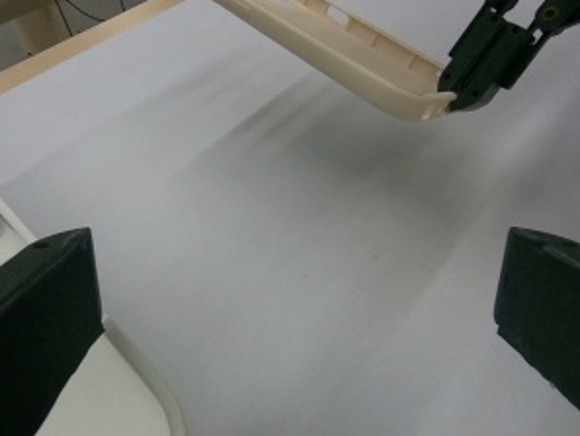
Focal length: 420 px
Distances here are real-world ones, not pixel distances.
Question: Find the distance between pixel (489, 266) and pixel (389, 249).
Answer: 47 millimetres

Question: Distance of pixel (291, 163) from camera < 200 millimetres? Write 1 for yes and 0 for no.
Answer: 0

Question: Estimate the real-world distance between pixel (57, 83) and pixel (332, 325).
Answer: 332 millimetres

